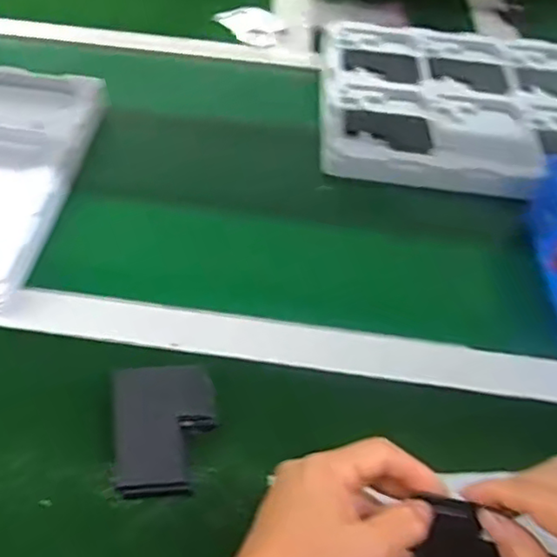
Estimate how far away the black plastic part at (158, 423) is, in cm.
42.9
